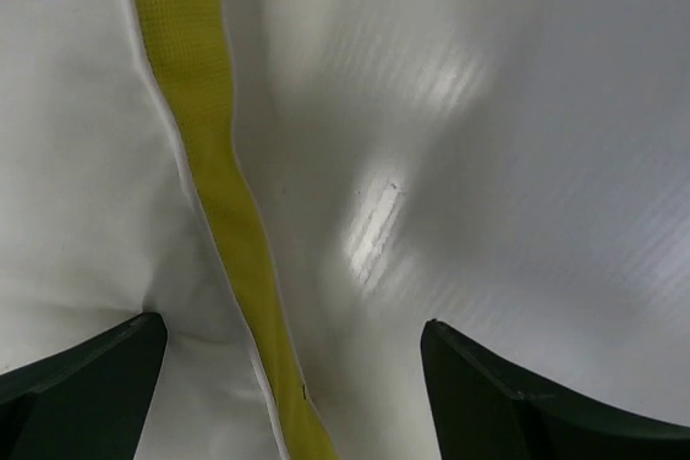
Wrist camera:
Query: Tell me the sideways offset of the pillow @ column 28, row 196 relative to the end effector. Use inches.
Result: 2.9 to the left
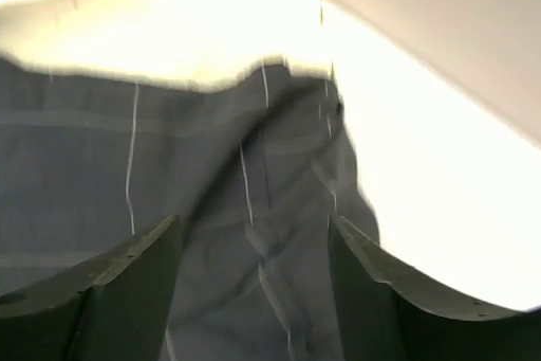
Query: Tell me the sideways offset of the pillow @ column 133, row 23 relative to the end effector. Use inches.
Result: 4.8 to the left
